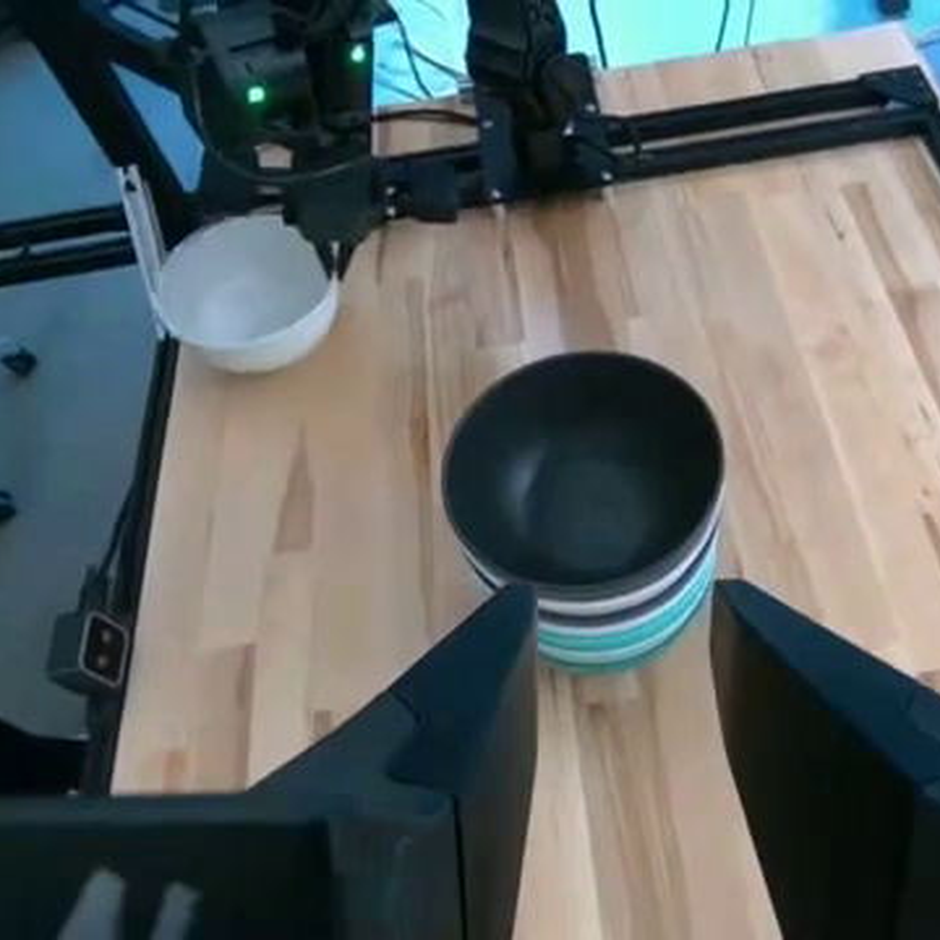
Operator: Teleop check — nudging the hand 20 centimeters forward, would it still be short of the black bowl at pixel <586, 442>?
[A] Yes [B] No
Robot: A
